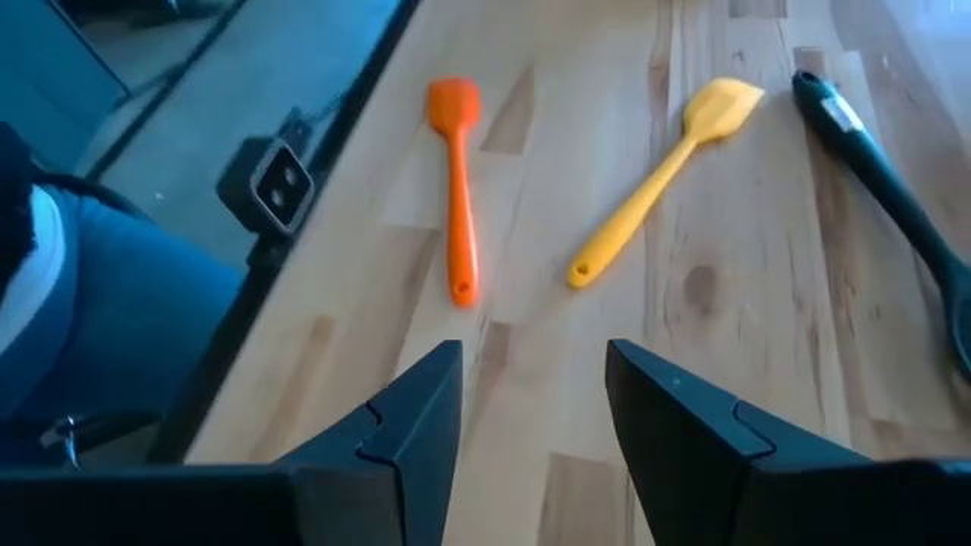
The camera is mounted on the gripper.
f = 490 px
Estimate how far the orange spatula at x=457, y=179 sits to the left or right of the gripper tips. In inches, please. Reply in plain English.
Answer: In the left-right direction, the orange spatula at x=457, y=179 is displaced from the claw by 1.4 in to the left.
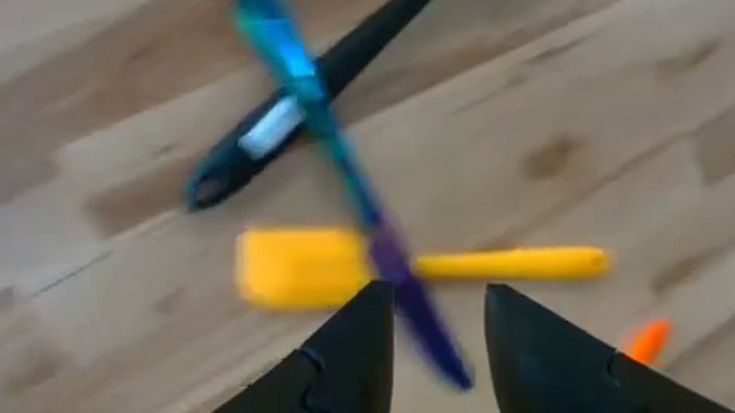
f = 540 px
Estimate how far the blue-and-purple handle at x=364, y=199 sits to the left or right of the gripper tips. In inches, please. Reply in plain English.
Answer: In the left-right direction, the blue-and-purple handle at x=364, y=199 is displaced from the claw by 0.9 in to the left.
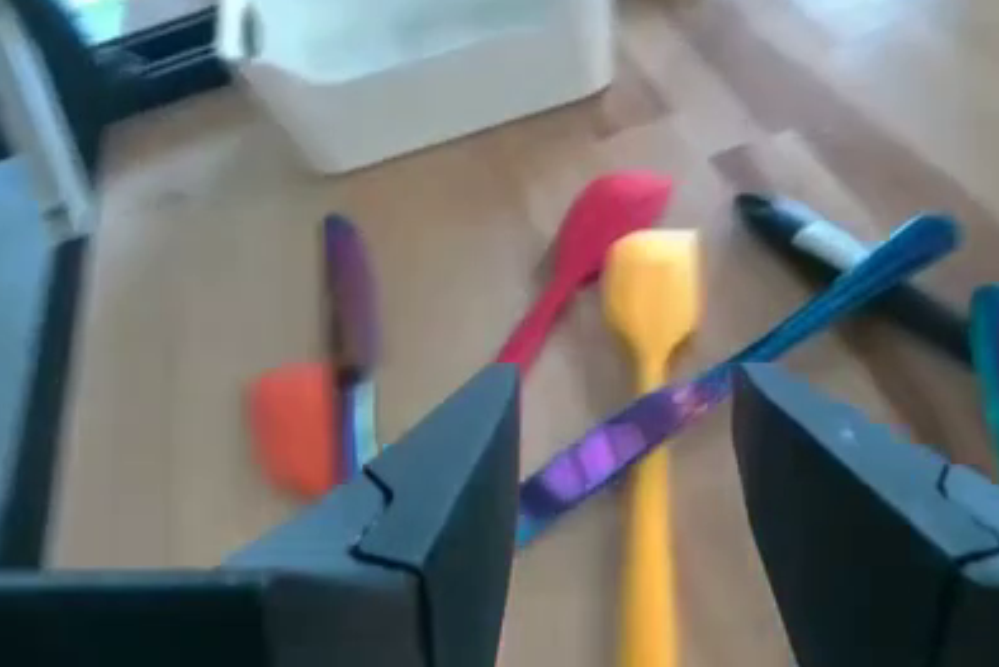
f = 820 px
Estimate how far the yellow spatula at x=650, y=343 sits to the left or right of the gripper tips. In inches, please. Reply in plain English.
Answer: In the left-right direction, the yellow spatula at x=650, y=343 is displaced from the claw by 1.0 in to the right.
